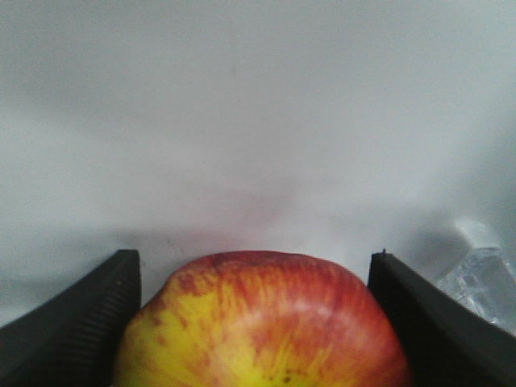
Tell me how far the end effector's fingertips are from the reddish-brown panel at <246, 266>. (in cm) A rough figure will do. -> not in view
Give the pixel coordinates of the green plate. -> not in the image
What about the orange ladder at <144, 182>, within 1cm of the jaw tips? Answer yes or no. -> not in the image
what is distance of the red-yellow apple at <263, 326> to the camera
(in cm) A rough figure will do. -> roughly 9cm
